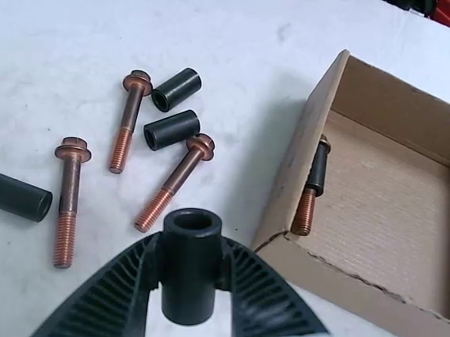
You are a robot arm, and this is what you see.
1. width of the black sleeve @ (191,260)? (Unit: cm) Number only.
2.1
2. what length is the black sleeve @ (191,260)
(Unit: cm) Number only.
4.2
